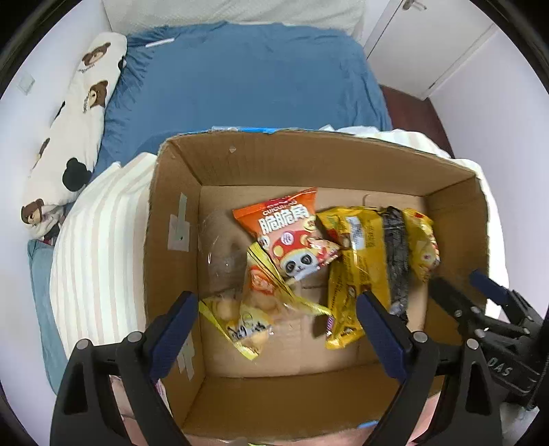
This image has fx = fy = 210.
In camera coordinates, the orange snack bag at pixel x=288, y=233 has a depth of 19.2cm.
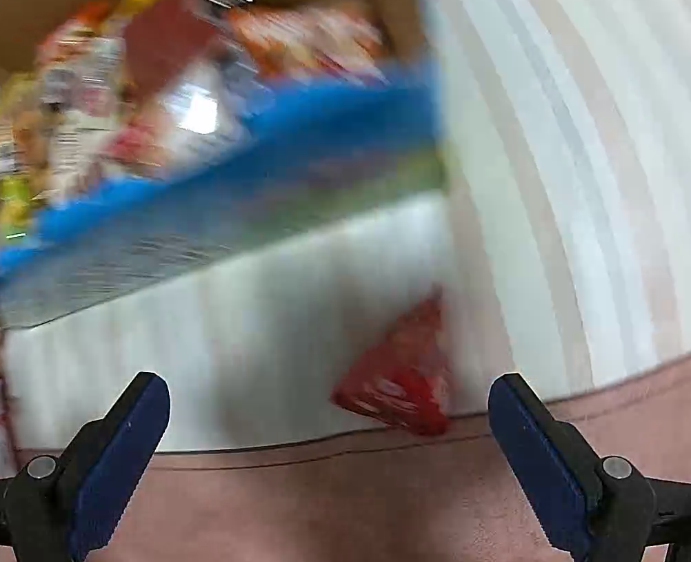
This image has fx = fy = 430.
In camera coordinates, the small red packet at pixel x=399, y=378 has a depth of 17.2cm.
